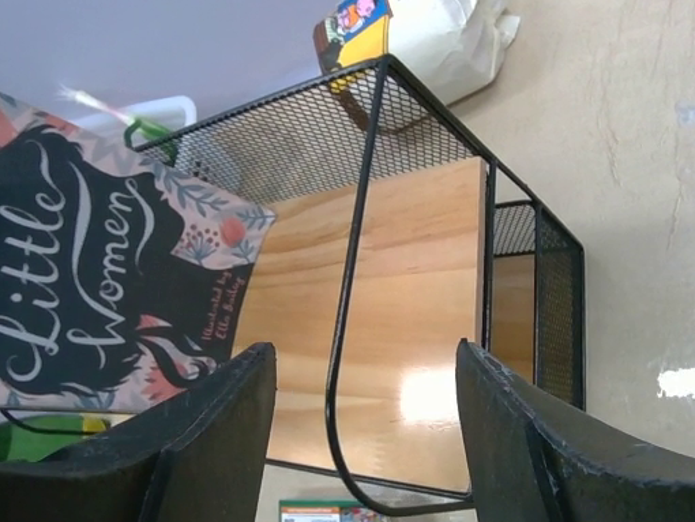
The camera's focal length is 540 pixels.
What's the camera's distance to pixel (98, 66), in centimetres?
Approx. 61.4 centimetres.

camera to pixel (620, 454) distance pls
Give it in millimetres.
Approx. 67 millimetres.

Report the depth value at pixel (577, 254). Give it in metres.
Approx. 0.358 metres.

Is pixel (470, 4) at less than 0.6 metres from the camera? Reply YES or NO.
YES.

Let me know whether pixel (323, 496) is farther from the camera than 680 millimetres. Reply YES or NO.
NO.

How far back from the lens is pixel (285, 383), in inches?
Approx. 11.5 inches.

